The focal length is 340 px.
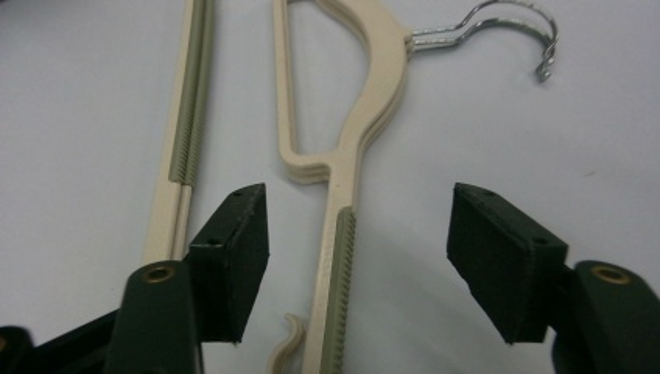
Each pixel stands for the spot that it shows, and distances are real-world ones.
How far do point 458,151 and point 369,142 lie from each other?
4.2cm

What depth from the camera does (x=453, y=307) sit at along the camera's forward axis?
12.6 cm

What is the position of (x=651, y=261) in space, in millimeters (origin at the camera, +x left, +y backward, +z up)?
(-123, -128, -28)

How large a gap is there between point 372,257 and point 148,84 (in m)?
0.172

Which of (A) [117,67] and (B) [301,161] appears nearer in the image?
(B) [301,161]

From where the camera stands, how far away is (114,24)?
0.244m

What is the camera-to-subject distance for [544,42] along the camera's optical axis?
0.194 meters

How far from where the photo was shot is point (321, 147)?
0.558 feet

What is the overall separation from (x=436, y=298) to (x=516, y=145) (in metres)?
0.085

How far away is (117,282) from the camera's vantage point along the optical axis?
0.143 m

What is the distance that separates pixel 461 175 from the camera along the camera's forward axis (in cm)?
15.5

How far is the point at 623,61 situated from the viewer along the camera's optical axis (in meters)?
0.181

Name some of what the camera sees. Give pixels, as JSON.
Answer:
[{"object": "hanger", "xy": [343, 194]}]

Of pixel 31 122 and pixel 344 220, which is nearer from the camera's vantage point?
pixel 344 220

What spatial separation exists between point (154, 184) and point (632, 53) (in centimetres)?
26.2

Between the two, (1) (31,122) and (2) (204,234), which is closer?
(2) (204,234)

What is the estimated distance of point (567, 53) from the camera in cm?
18.8

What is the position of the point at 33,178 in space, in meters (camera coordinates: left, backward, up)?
(0.156, -0.177, 0.004)
